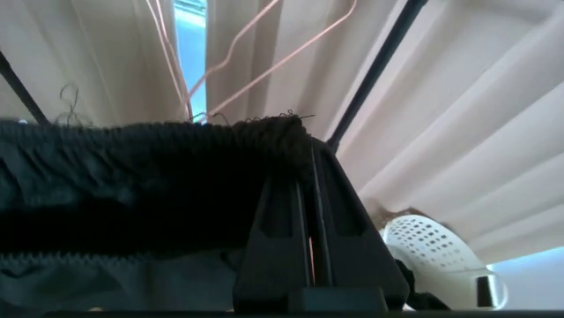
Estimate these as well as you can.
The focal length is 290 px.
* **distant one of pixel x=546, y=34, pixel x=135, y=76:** Pixel x=135, y=76.
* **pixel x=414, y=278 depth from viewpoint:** 52 in.
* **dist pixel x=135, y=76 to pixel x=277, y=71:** 18 in.
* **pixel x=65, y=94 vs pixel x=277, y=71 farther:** Pixel x=65, y=94.
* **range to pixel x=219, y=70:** 29 in.
